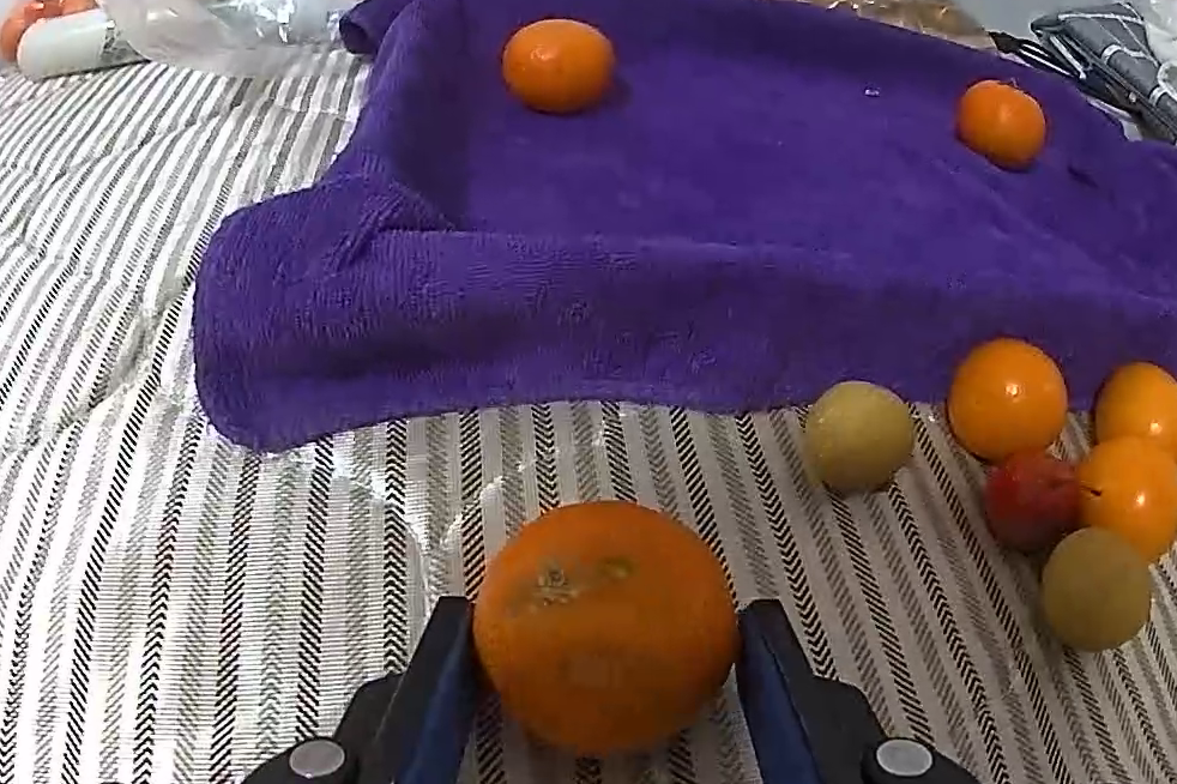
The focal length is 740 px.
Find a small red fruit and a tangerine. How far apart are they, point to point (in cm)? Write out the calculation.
Small red fruit: at (1030, 499), depth: about 14.5 cm
Tangerine: at (604, 613), depth: about 10.0 cm
Difference across the image: about 9.5 cm
Depth difference = 14.5 - 10.0 = 4.5 cm
Straight-line distance = sqrt(difference across the image^2 + depth difference^2) = sqrt(9.5^2 + 4.5^2) = 10.5 cm
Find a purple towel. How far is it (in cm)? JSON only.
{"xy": [771, 217], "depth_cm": 21.8}
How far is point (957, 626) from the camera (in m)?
0.139
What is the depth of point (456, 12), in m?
0.248
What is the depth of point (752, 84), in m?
0.286
